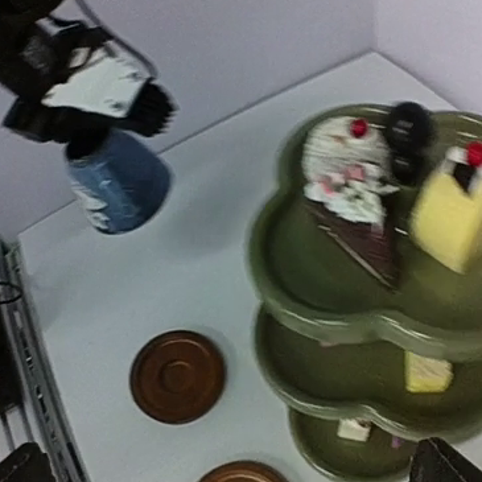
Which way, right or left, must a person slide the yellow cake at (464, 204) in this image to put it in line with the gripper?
left
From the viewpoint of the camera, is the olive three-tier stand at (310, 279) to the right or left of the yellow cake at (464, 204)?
left
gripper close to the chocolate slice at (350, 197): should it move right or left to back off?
left
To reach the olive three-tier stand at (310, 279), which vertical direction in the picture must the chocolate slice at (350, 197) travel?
down
